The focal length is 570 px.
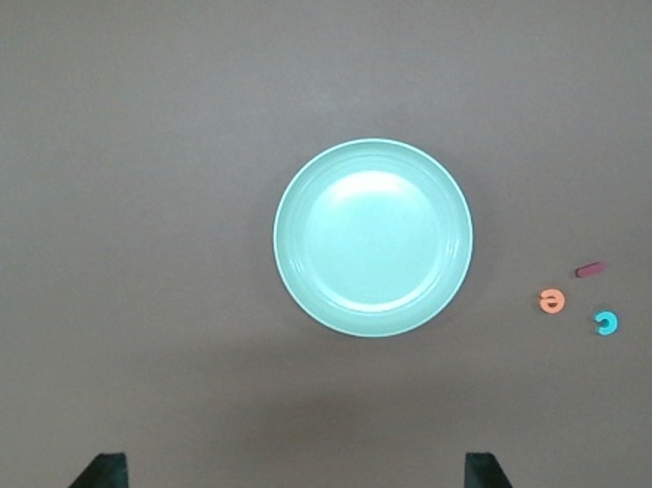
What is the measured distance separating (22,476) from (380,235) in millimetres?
466

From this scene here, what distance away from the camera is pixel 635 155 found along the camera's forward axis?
57.8 centimetres

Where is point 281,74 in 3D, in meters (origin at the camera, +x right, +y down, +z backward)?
(-0.045, -0.172, -0.581)

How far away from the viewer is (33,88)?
58.7 cm

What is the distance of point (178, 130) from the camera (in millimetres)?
586

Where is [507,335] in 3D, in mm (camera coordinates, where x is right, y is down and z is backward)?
(190, 96, -594)

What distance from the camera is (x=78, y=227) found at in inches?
23.44

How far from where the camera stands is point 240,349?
600 millimetres

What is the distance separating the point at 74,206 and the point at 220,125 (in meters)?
0.174

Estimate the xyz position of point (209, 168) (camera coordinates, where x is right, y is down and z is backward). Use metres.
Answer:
(-0.119, -0.078, -0.588)

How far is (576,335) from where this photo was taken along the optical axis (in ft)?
1.943

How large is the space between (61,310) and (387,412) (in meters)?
0.361

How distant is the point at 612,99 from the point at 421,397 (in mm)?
365

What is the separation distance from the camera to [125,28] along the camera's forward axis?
1.905ft

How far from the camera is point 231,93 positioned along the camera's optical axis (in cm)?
58.3

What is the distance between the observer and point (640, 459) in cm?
59.9

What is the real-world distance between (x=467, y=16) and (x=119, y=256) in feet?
1.418

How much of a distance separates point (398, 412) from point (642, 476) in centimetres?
27.4
